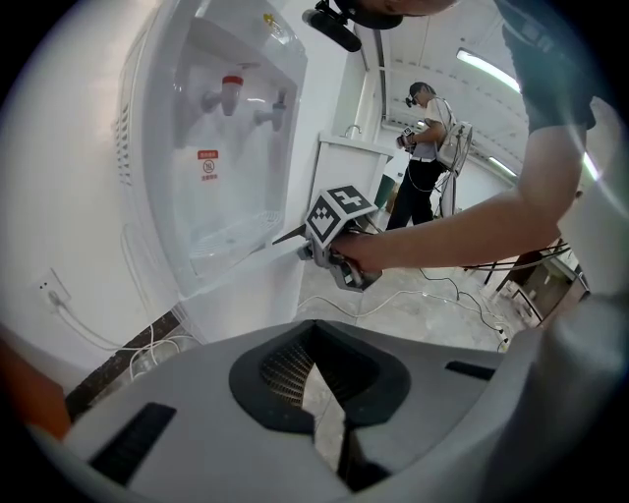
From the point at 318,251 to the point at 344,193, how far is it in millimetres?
97

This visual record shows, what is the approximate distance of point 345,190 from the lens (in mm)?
212

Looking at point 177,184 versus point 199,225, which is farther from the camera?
point 199,225

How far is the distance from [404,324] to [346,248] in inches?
28.06

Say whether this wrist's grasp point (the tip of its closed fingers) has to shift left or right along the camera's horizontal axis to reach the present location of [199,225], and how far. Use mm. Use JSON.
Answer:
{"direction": "left", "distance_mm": 177}

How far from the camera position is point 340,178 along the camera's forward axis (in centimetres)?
97.6

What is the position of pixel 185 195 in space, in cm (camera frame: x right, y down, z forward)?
(-16.6, -7.2, 15.7)

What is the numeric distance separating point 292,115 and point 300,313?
697 mm

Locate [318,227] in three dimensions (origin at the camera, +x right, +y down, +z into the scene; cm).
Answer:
(1.3, -3.2, 21.9)

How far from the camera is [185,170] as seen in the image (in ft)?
0.471

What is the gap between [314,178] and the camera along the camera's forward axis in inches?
42.60

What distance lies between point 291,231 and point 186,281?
949mm

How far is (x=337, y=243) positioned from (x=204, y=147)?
0.246 m

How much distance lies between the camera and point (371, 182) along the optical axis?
0.911 meters

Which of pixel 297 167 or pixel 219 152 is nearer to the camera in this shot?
pixel 219 152

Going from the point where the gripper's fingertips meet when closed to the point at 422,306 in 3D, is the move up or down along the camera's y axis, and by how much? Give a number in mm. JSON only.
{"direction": "down", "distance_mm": 302}

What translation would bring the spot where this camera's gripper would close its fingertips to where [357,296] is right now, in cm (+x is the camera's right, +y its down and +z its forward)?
(25.2, 20.9, 67.3)

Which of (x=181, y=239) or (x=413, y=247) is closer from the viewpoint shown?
(x=181, y=239)

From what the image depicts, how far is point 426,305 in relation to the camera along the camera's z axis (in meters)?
0.775

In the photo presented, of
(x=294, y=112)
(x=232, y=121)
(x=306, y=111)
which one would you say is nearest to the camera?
(x=232, y=121)

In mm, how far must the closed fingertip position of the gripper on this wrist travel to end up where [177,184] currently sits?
223

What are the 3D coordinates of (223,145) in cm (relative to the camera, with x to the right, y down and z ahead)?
(-13.2, -15.8, 18.0)

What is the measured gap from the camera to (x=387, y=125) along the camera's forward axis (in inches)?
140.89

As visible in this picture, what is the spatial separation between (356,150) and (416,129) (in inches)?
193.23

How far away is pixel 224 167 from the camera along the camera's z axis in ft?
0.655

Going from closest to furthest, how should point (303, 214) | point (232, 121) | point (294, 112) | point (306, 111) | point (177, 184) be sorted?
point (177, 184)
point (232, 121)
point (294, 112)
point (306, 111)
point (303, 214)

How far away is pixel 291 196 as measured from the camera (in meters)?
0.910
